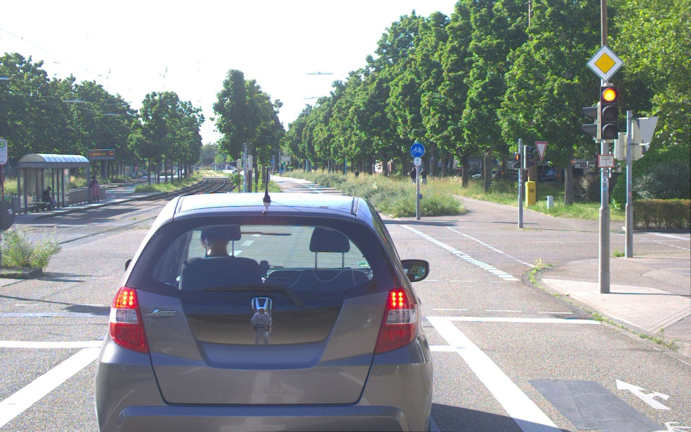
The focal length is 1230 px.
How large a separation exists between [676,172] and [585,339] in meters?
37.7

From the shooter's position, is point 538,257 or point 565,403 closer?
point 565,403

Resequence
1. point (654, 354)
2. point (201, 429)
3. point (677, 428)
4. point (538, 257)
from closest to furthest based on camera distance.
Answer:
point (201, 429) < point (677, 428) < point (654, 354) < point (538, 257)

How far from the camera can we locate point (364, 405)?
18.8ft

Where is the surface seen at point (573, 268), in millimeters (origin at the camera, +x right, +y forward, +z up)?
(4637, 24870, -1145)

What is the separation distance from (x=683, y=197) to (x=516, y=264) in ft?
82.1

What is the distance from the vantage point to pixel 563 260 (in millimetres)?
27213

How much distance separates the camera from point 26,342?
12.6 meters

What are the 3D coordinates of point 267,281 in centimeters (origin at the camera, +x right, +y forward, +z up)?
(-46, 740, -42)

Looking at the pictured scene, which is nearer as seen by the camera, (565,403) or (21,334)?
(565,403)

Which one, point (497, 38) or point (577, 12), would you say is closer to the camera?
point (577, 12)

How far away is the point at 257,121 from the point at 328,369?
51.2 metres

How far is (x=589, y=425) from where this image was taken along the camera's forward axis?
8296mm

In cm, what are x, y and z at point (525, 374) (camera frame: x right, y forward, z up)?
(158, 1063, -140)

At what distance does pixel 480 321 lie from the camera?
1512cm

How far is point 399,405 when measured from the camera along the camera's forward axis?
5.78 meters

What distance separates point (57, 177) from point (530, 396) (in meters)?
58.8

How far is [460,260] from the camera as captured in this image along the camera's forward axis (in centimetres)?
2757

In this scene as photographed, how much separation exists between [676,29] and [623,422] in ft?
159

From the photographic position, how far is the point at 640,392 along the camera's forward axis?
387 inches

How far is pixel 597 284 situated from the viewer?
20945 millimetres

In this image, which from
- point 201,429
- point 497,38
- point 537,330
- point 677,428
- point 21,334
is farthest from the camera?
point 497,38

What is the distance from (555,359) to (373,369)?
6.36 m
